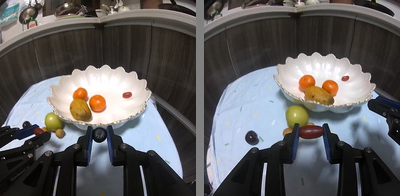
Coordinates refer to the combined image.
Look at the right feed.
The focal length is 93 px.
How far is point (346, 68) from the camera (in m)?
0.321
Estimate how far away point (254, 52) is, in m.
0.370
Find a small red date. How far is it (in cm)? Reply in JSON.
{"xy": [345, 78], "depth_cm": 30.6}
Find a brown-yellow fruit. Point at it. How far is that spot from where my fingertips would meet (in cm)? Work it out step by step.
Where the fingertips would meet: pixel (310, 126), depth ≈ 13.1 cm
Brown-yellow fruit: pixel (319, 95), depth ≈ 20.4 cm
Forward = object depth - fingertip depth = 20.4 - 13.1 = 7.3 cm
Right of the fingertips ≈ 1.9 cm
Down from the fingertips ≈ -5.0 cm
Distance = √(forward² + right² + down²) = √(7.3² + 1.9² + (-5.0)²) = 9.0 cm
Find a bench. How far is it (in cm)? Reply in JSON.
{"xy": [241, 105], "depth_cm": 22.1}
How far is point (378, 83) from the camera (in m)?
0.389
